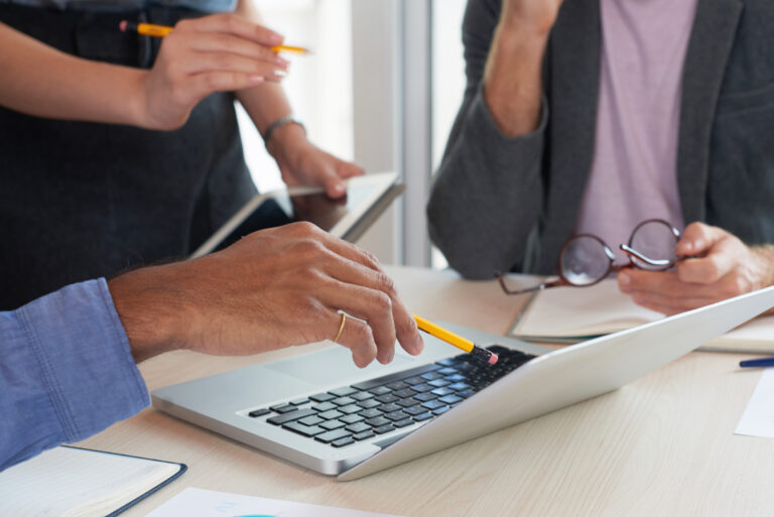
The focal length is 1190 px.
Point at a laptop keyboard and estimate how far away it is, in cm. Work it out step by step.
Pixel: (390, 399)
Edges: (249, 415), (533, 357)
Apparent span = √((533 - 249)² + (415 - 357)²) = 290 px
Actual span ≈ 25.0 cm
Depth = focal length · actual span / apparent span = 1190 · 25.0 / 290 = 102.6 cm
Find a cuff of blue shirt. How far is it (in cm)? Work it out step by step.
Pixel: (84, 359)
Edges: (61, 290), (108, 425)
Apparent span = √((108 - 61)² + (425 - 290)²) = 143 px
Actual span ≈ 11.0 cm
Depth = focal length · actual span / apparent span = 1190 · 11.0 / 143 = 91.5 cm
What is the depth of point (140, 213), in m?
1.476
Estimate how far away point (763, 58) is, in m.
1.509
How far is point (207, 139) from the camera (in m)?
1.508
